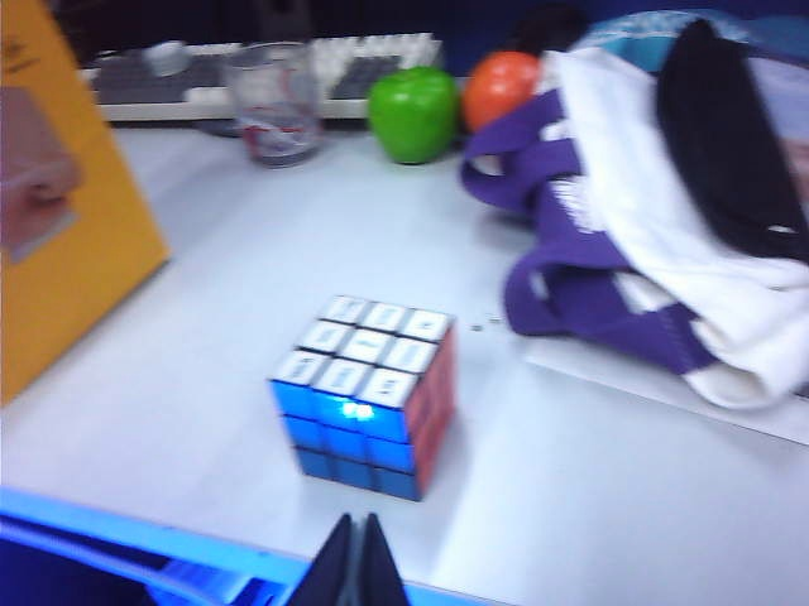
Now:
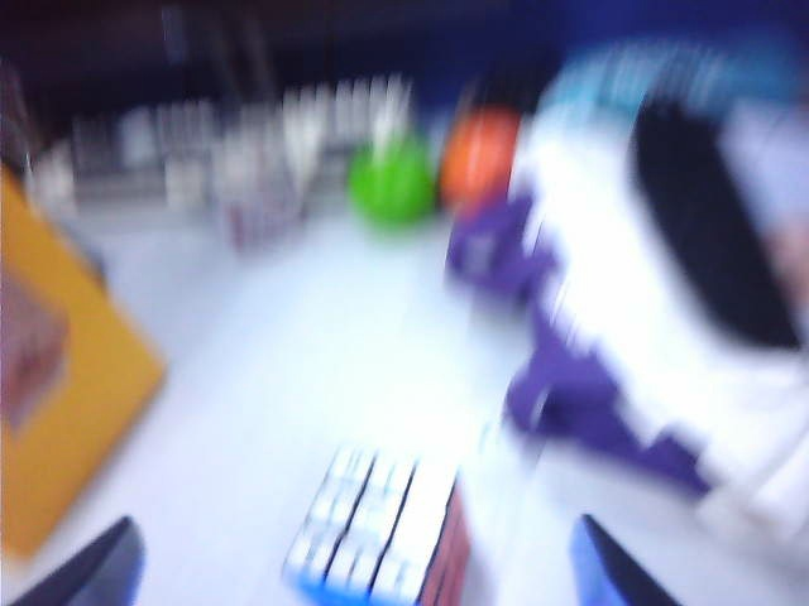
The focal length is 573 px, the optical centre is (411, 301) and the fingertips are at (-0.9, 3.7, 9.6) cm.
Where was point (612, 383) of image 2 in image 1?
[618, 256]
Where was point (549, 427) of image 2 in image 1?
[548, 307]
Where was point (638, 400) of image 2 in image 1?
[642, 266]
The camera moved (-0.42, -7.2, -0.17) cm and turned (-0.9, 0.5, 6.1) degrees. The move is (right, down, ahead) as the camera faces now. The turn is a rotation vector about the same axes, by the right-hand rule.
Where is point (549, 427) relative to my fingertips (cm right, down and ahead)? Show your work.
Same point in image 1: (548, 307)
Lens distortion: small
Without the rotation = (548, 307) rotated by (0.9, -0.5, -6.1) degrees = (542, 284)
Disparity in y = 284 - 427 = -143 px
Pixels from centre = 284 - 301 = -17 px
Depth = (focal length * move down - pixels from centre * move ahead) / disparity = (573 * (-7.2) - (-17) * (-0.17)) / (-143) = (-4125.6 - 2.89) / (-143) = -4128.49 / (-143) = 28.9 cm
Right of the camera = (x - centre x) * depth / focal length = (549 - 411) * 28.9 / 573 = 7.0 cm
Down from the camera = (y - centre y) * depth / focal length = (427 - 301) * 28.9 / 573 = 6.4 cm
Offset = (right, down, depth) - fingertips = (7.0, 6.4, 28.9) - (-0.9, 3.7, 9.6) = (7.9, 2.7, 19.3) cm
Between the fingers? no
